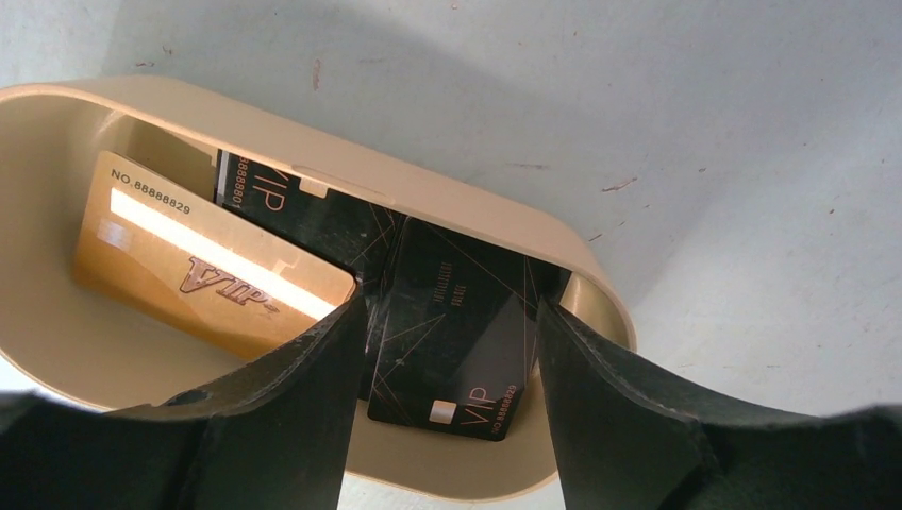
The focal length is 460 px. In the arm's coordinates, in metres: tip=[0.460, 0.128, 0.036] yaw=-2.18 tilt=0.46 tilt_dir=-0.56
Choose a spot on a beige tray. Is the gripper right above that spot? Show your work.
Beige tray: pixel (92, 350)
Going straight down, the gripper lands at: (450, 304)
Error right in the picture ≈ -0.118 m
Error up in the picture ≈ -0.014 m
Picture right, in the arm's axes = (cos(yaw), sin(yaw)) = (cos(-2.18), sin(-2.18)) = (-0.572, -0.820)
Picture up, in the arm's axes = (-sin(yaw), cos(yaw)) = (0.820, -0.572)
Move = error right * picture right + error up * picture up = -0.118 * (-0.572, -0.820) + (-0.014) * (0.820, -0.572) = (0.056, 0.105) m
Target = tip + move = (0.460, 0.128) + (0.056, 0.105) = (0.516, 0.233) m
Length of the move = sqrt(0.056^2 + 0.105^2) = 0.119 m
Lined up (within 0.02 m)? 0.119 >= 0.02, so no
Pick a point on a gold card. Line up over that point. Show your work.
Gold card: pixel (173, 255)
Going straight down, the gripper lands at: (450, 304)
Error right in the picture ≈ -0.092 m
Error up in the picture ≈ 0.014 m
Picture right, in the arm's axes = (cos(yaw), sin(yaw)) = (cos(-2.18), sin(-2.18)) = (-0.572, -0.820)
Picture up, in the arm's axes = (-sin(yaw), cos(yaw)) = (0.820, -0.572)
Move = error right * picture right + error up * picture up = -0.092 * (-0.572, -0.820) + 0.014 * (0.820, -0.572) = (0.064, 0.067) m
Target = tip + move = (0.460, 0.128) + (0.064, 0.067) = (0.524, 0.195) m
Length of the move = sqrt(0.064^2 + 0.067^2) = 0.093 m
Lined up before the move (within 0.02 m)? 0.093 >= 0.02, so no
